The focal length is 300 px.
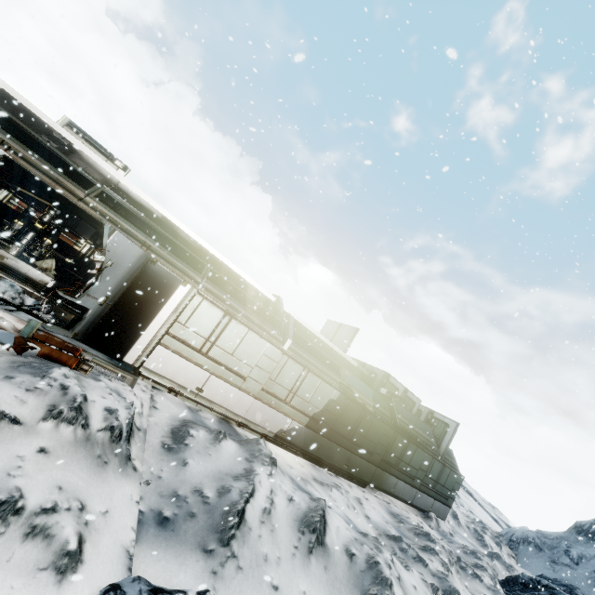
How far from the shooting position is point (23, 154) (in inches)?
274

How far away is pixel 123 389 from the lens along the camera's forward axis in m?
6.88

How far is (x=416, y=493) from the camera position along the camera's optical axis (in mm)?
14742

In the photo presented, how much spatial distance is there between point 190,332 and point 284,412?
448 cm

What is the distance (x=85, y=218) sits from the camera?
1323 cm

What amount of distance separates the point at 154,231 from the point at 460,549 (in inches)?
772

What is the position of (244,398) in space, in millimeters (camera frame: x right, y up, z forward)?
(-1721, -3306, 9750)

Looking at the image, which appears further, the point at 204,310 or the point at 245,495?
the point at 204,310

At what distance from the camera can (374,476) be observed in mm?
13141

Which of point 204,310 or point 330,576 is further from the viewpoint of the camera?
point 204,310

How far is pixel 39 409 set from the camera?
4.40 metres

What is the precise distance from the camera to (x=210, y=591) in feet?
14.0

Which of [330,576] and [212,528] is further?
[330,576]

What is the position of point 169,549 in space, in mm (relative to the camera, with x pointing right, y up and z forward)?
(-1929, -3808, 4488)

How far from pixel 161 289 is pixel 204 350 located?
2.17 meters

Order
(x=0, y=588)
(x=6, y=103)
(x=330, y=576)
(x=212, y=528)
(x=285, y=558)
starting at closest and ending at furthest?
(x=0, y=588) → (x=212, y=528) → (x=285, y=558) → (x=330, y=576) → (x=6, y=103)

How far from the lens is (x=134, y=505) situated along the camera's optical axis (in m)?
4.80

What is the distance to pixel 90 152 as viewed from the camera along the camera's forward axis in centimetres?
964

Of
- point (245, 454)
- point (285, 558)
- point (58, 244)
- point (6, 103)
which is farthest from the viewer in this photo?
point (58, 244)

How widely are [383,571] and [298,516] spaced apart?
7.28 ft

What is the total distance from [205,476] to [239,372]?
3.71 m

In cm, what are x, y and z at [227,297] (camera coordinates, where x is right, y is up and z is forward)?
(-230, 2, 976)

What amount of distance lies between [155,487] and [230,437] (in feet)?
9.70
